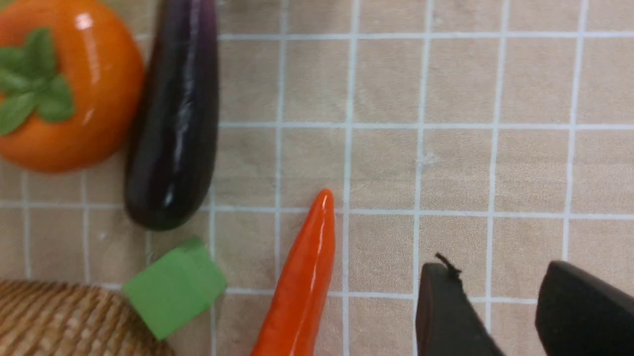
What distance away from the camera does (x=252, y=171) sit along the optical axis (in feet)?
0.902

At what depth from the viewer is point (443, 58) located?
255 millimetres

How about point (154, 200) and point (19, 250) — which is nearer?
point (154, 200)

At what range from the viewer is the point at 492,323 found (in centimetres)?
25.3

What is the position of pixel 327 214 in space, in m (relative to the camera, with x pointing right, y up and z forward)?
(0.004, -0.017, 0.245)

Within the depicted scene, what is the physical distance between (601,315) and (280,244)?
7.79 inches

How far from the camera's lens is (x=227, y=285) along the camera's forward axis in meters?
0.272

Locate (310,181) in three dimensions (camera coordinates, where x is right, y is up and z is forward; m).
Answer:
(-0.006, 0.001, 0.269)

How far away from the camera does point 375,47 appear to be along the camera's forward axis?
261 mm

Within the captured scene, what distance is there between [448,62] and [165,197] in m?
0.172

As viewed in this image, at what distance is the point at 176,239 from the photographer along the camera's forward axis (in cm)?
28.0

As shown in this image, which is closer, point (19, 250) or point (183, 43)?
point (183, 43)

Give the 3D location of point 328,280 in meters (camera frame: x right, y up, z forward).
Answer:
(0.005, -0.053, 0.246)

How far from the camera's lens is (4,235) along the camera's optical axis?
30.6cm

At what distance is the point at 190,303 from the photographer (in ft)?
0.798

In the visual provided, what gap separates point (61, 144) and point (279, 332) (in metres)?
0.146

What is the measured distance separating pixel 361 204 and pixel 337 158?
0.102 feet

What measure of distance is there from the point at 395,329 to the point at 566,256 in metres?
0.103

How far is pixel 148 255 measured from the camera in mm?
286

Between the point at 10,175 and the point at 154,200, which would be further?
the point at 10,175

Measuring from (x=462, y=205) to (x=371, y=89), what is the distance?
0.280 feet
